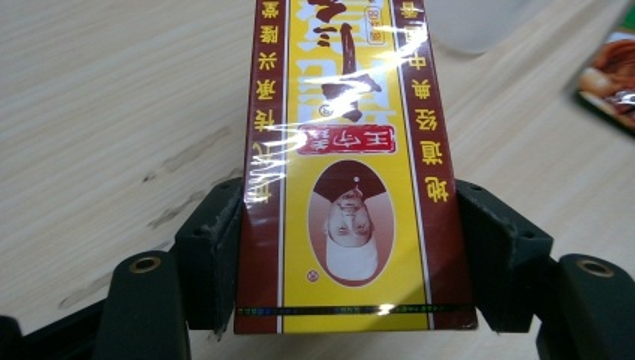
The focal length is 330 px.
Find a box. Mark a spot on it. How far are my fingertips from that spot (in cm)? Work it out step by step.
Where the fingertips would meet: pixel (347, 198), depth ≈ 11.2 cm
Box: pixel (354, 266), depth ≈ 7.1 cm
Ahead = object depth - fingertip depth = 7.1 - 11.2 = -4.1 cm
Right of the fingertips ≈ -0.2 cm
Down from the fingertips ≈ 1.2 cm
Total distance = sqrt(ahead^2 + right^2 + down^2) = sqrt((-4.1)^2 + (-0.2)^2 + 1.2^2) = 4.3 cm
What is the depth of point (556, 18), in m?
0.234
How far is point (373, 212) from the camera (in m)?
0.075
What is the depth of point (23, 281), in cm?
13.9
